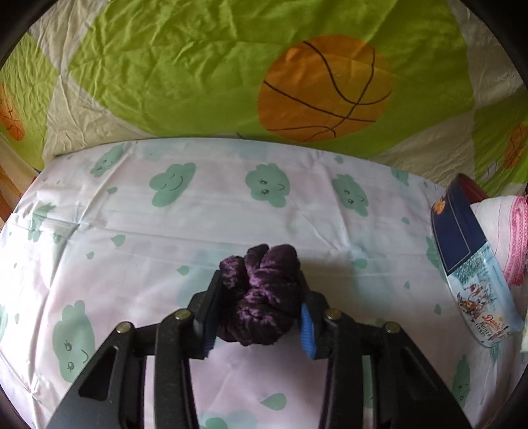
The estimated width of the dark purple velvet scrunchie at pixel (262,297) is 4.1 cm.
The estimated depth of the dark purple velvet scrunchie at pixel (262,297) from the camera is 9.1 cm.
